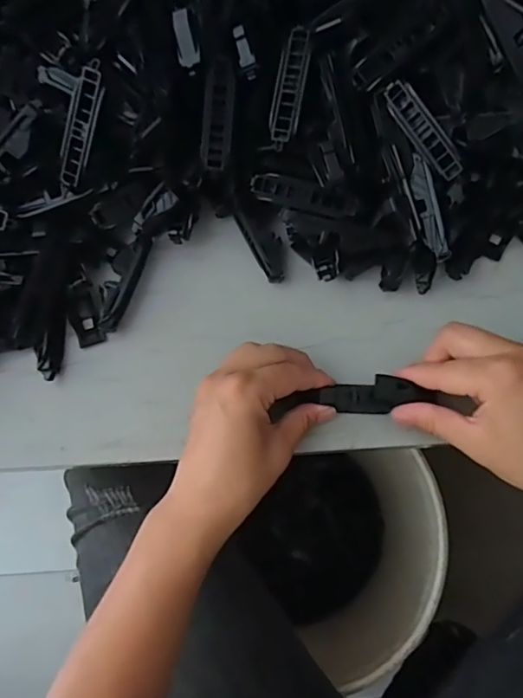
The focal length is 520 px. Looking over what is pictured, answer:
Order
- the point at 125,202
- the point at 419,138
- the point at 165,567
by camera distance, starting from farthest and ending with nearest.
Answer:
the point at 125,202 > the point at 419,138 > the point at 165,567

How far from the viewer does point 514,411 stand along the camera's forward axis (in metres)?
0.28

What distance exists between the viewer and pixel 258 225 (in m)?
0.38

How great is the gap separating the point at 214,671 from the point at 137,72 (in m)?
0.43

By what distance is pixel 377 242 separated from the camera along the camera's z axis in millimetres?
360

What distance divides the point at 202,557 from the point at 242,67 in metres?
0.31

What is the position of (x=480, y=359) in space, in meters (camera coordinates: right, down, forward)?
(0.126, 0.006, 0.301)

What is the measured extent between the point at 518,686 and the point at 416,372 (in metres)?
0.27

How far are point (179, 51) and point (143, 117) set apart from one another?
4.8 centimetres

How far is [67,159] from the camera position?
1.136 feet

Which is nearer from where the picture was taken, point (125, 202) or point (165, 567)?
point (165, 567)

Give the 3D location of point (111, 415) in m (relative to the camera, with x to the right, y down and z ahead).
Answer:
(-0.103, 0.045, 0.359)

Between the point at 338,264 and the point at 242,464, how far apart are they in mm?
151

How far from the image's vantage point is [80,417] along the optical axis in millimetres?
361

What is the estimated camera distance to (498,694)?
0.40 meters

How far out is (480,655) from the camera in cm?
45.7

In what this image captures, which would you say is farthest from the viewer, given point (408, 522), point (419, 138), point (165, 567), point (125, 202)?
point (408, 522)

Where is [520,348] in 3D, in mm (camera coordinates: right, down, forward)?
(146, 0, 295)

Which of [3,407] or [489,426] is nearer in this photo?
[489,426]

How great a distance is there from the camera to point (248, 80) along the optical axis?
1.160 feet

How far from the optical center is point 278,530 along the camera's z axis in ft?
2.61

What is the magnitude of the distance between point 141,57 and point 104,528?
0.36 meters

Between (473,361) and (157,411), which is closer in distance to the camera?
(473,361)
